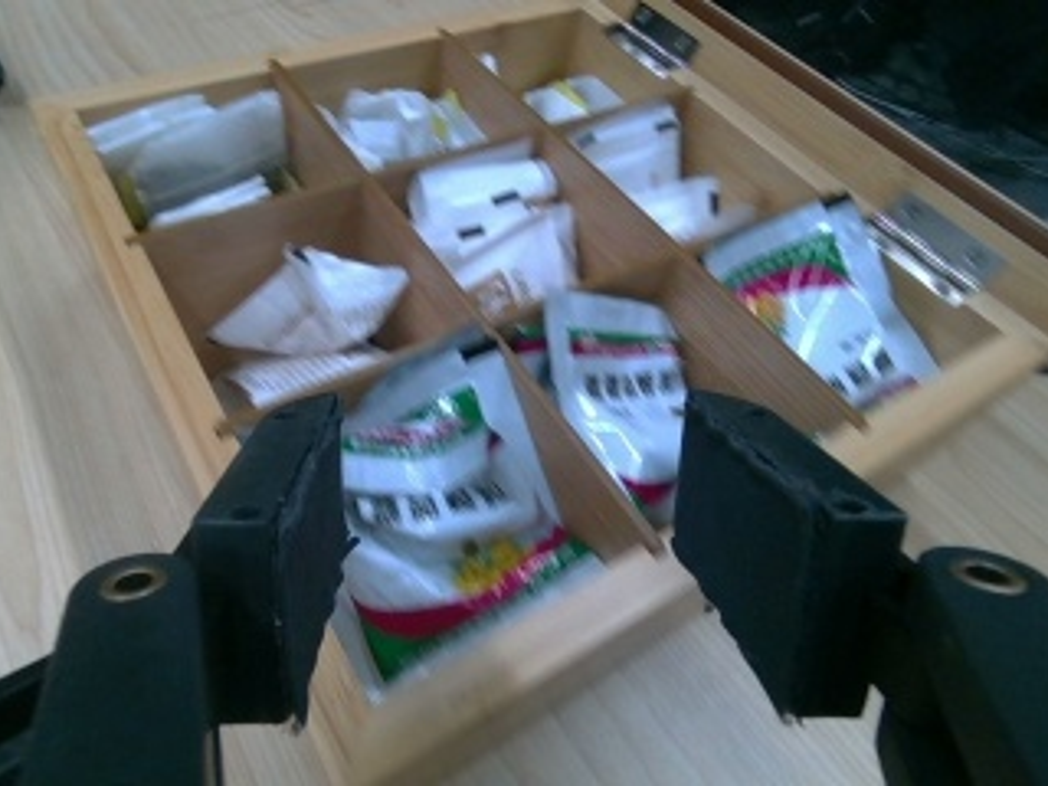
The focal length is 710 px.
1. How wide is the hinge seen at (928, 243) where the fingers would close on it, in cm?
2.0 cm
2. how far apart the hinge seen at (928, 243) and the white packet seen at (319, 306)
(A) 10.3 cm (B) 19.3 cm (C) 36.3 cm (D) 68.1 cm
(B) 19.3 cm
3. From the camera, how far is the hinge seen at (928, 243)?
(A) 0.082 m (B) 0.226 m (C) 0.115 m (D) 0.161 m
(B) 0.226 m
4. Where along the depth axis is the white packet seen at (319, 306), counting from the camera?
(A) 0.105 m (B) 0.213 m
(B) 0.213 m
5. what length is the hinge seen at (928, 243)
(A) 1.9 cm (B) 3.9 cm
(B) 3.9 cm
